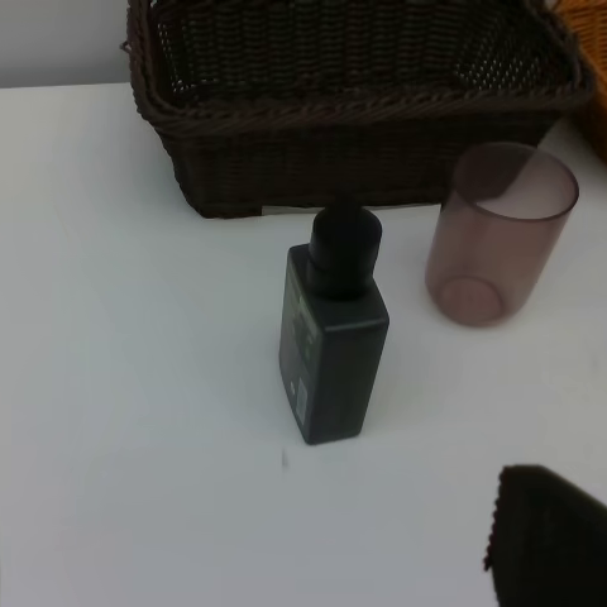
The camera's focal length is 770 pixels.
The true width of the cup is 6.5 cm.
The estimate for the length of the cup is 11.1 cm.
